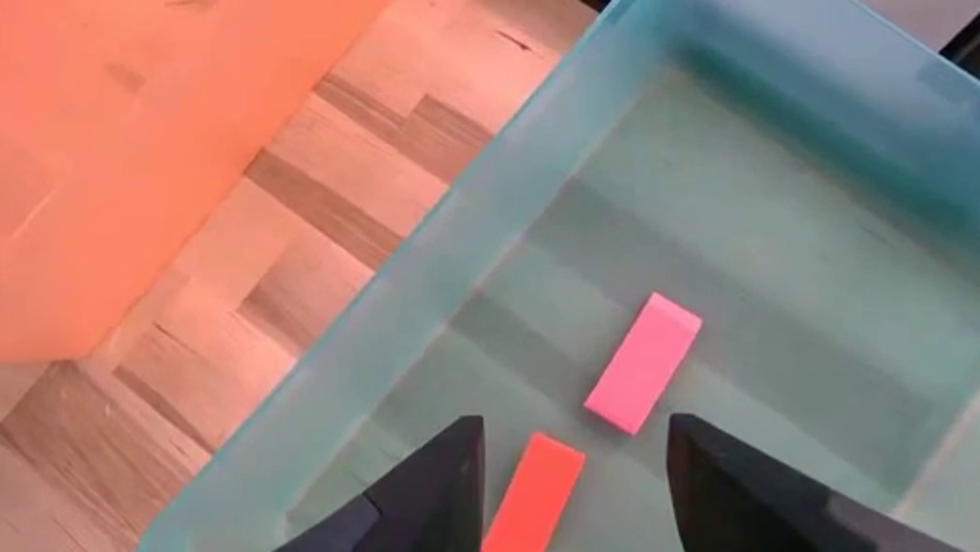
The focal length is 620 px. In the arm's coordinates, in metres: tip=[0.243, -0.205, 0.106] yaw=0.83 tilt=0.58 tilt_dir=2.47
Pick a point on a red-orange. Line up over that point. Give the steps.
Red-orange: at (533, 505)
Where the gripper would land: (572, 455)
Error right in the picture ≈ -0.013 m
Error up in the picture ≈ -0.016 m
Picture right, in the arm's axes = (cos(yaw), sin(yaw)) = (cos(0.83), sin(0.83)) = (0.675, 0.738)
Picture up, in the arm's axes = (-sin(yaw), cos(yaw)) = (-0.738, 0.675)
Move = error right · picture right + error up · picture up = -0.013 · (0.675, 0.738) + (-0.016) · (-0.738, 0.675) = (0.003, -0.020) m
Goal = tip + move = (0.243, -0.205) + (0.003, -0.020) = (0.246, -0.225) m
Length of the move = √(0.003² + (-0.020)²) = 0.02022 m
Lined up before the move (within 0.02 m)? 0.02022 ≥ 0.02, so no
